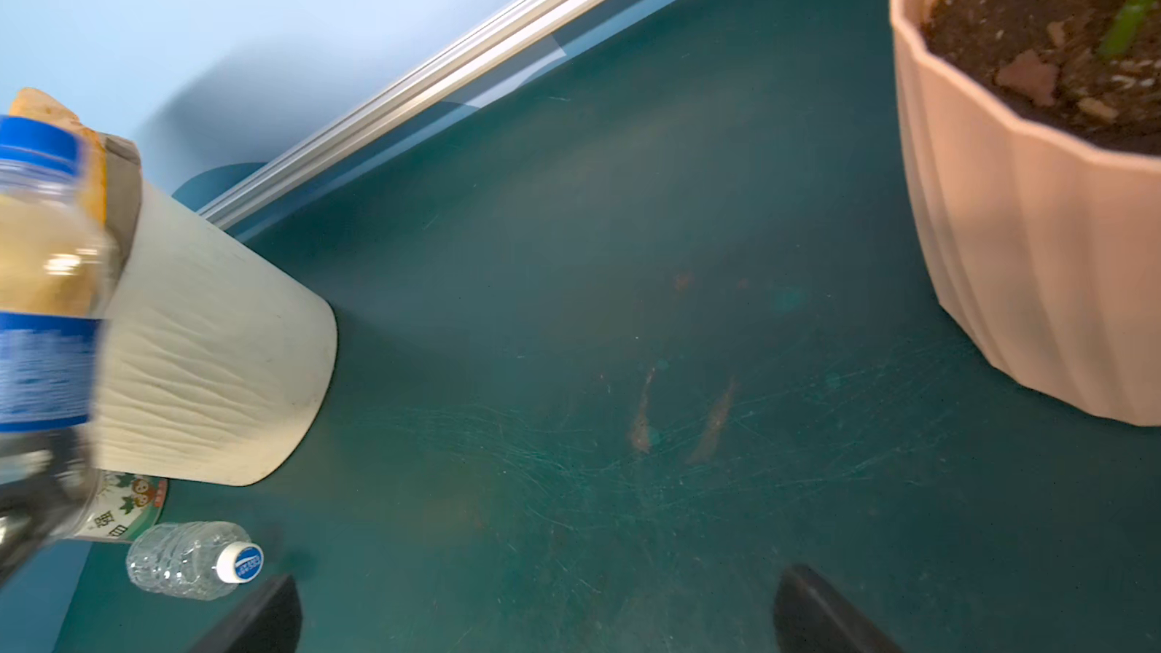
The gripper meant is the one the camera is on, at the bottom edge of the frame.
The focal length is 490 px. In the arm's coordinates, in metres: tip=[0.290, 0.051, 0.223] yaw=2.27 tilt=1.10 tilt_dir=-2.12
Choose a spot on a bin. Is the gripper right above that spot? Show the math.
Bin: at (210, 370)
Spot straight below the gripper: (743, 636)
Offset right in the picture ≈ -0.373 m
Offset up in the picture ≈ 0.183 m
Picture right, in the arm's axes = (cos(yaw), sin(yaw)) = (cos(2.27), sin(2.27)) = (-0.644, 0.765)
Picture up, in the arm's axes = (-sin(yaw), cos(yaw)) = (-0.765, -0.644)
Move = offset right × picture right + offset up × picture up = -0.373 × (-0.644, 0.765) + 0.183 × (-0.765, -0.644) = (0.100, -0.403) m
Target = tip + move = (0.290, 0.051) + (0.100, -0.403) = (0.390, -0.352) m
Length of the move = √(0.100² + (-0.403)²) = 0.415 m
Lined up (within 0.02 m)? 0.415 ≥ 0.02, so no
